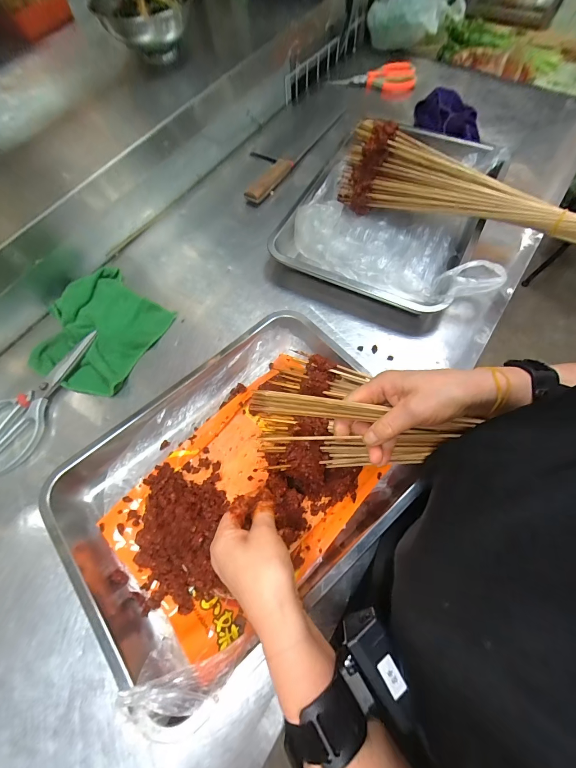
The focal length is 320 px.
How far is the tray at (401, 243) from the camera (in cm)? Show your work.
Opposite edges: (282, 264), (501, 266)
Real size ≈ 36.2 cm
Size in pixels = √((501 - 282)² + (266 - 264)²) = 219 px
Depth = focal length × real size / size in pixels = 320 × 36.2 / 219 = 52.9 cm
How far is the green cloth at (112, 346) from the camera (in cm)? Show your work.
Opposite edges: (118, 270), (38, 374)
Real size ≈ 20.0 cm
Size in pixels = √((118 - 38)² + (374 - 270)²) = 131 px
Depth = focal length × real size / size in pixels = 320 × 20.0 / 131 = 48.9 cm
